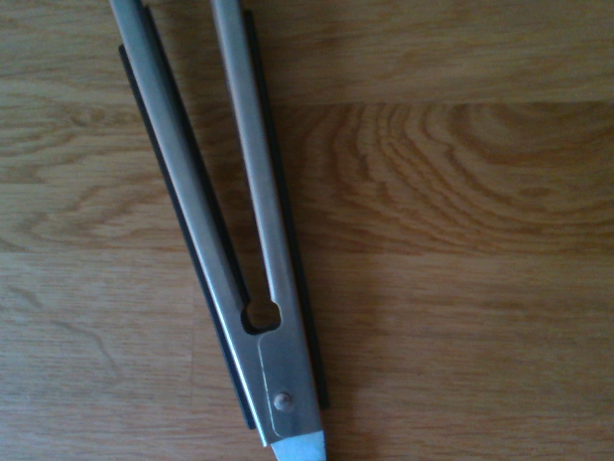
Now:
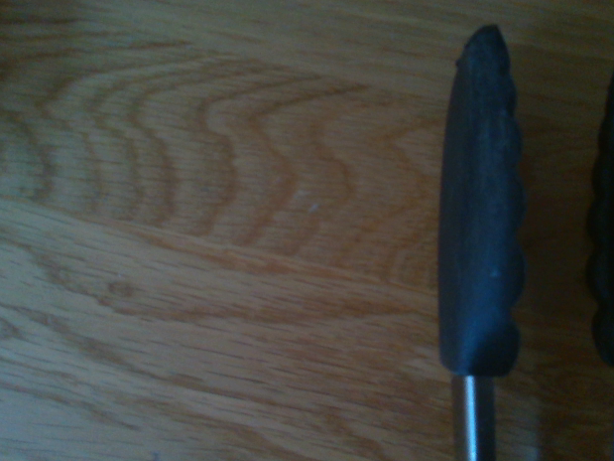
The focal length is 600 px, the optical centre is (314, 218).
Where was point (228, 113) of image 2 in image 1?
out of view
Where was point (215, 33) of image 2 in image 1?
out of view
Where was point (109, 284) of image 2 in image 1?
out of view
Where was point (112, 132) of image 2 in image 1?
out of view
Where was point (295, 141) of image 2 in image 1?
out of view
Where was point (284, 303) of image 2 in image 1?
out of view
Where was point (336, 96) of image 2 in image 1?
out of view
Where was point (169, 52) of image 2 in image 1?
out of view
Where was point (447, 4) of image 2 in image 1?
out of view
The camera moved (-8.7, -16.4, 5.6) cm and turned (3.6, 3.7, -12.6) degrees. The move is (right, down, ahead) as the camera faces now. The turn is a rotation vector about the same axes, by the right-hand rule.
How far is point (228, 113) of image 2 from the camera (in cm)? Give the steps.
Match in image 1: out of view, so can't triangulate
Depth by eye ≈ 15.8 cm
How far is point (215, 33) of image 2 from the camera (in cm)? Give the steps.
Match in image 1: out of view, so can't triangulate
Depth by eye ≈ 16.0 cm
